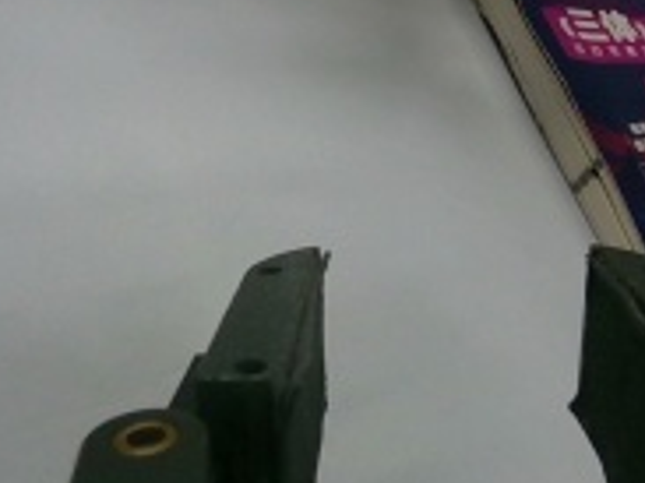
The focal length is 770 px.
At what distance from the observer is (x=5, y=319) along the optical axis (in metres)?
0.153

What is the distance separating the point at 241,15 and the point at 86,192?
0.266 feet

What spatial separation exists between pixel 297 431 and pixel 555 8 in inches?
9.11

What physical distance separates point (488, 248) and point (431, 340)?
0.037 m

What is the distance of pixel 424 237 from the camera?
0.199 meters

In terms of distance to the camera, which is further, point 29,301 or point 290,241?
point 290,241

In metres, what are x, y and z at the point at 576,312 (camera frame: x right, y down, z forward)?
(0.068, 0.019, 0.200)

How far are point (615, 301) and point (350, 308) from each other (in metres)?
0.095

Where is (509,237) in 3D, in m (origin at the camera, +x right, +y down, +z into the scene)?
(0.052, -0.001, 0.209)

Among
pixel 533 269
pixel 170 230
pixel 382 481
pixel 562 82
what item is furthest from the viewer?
pixel 562 82

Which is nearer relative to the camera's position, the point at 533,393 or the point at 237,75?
the point at 533,393

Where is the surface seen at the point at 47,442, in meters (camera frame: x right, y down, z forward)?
(-0.049, 0.036, 0.142)

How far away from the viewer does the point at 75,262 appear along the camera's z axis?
0.165 metres

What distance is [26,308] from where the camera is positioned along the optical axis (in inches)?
6.11

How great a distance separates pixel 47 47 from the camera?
19.6cm

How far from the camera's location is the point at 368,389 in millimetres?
167

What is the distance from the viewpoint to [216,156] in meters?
0.193

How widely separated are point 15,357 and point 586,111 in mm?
176

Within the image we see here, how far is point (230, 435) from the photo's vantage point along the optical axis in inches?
2.88

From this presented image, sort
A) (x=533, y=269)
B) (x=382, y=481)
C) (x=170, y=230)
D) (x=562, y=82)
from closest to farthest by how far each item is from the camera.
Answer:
(x=382, y=481) < (x=170, y=230) < (x=533, y=269) < (x=562, y=82)

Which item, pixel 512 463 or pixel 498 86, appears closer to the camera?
pixel 512 463

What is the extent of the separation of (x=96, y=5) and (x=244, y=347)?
0.160 meters

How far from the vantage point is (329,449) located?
157mm
